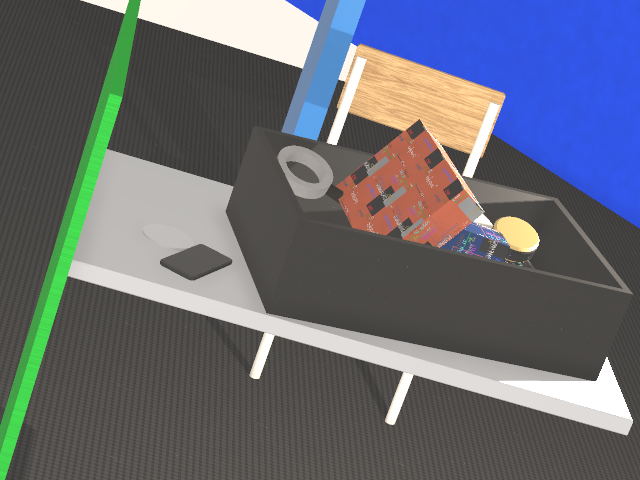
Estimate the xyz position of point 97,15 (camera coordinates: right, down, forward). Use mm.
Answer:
(-885, -893, 7660)

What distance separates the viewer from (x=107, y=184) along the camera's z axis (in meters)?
3.37

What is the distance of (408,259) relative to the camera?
3097 millimetres

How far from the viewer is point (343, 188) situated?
3373mm

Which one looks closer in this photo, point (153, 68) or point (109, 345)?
point (109, 345)

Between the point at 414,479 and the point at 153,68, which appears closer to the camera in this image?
the point at 414,479

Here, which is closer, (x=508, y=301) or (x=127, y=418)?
(x=508, y=301)

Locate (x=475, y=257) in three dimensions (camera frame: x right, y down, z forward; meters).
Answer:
(0.253, 0.028, 3.129)

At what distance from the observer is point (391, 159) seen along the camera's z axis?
10.942 ft

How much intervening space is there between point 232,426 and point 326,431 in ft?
0.91

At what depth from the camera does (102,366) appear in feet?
15.98

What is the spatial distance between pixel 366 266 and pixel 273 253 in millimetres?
154

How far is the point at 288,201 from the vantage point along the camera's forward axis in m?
3.10

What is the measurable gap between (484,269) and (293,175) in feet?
1.27

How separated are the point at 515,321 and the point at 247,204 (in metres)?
0.51

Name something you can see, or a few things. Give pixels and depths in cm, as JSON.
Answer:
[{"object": "box", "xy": [410, 191], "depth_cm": 321.7}]

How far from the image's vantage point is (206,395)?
4.91 m

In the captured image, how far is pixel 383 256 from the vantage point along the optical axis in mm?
3086
